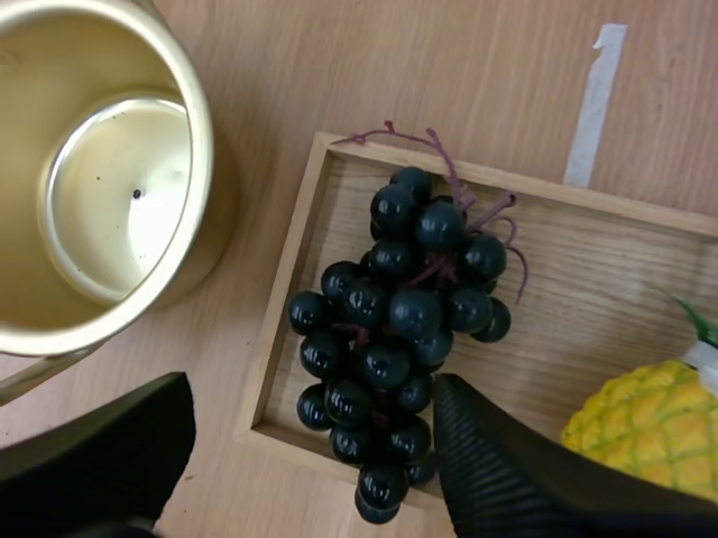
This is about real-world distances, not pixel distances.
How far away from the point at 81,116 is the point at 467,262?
23.7 cm

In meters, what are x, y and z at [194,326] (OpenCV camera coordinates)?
(-0.096, 0.031, 0.250)

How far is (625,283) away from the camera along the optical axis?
0.201 meters

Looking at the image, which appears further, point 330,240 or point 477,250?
point 330,240

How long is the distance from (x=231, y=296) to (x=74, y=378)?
0.375 ft

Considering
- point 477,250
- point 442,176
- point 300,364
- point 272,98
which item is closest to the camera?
point 477,250

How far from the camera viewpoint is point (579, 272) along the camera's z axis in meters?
0.205

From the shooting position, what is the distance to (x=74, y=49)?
21.6cm

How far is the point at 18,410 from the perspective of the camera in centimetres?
26.7

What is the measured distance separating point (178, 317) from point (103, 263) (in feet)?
0.185

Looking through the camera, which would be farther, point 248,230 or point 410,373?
point 248,230

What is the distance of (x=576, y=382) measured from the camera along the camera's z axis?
0.202 m

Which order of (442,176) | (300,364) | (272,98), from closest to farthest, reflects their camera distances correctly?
(442,176), (300,364), (272,98)

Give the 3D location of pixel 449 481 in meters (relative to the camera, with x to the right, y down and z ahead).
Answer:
(0.020, 0.048, 0.100)

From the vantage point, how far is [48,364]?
0.183 meters

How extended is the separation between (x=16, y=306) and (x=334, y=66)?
20.7 centimetres

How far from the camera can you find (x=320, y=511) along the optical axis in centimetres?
23.0

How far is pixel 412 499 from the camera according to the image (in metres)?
0.200

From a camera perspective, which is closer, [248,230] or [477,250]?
[477,250]

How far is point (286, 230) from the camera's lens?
243mm

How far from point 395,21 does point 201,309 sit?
0.637 ft

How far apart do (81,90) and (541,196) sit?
0.251m

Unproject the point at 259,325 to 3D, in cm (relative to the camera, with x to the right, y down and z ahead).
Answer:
(-5.7, 2.9, 24.3)
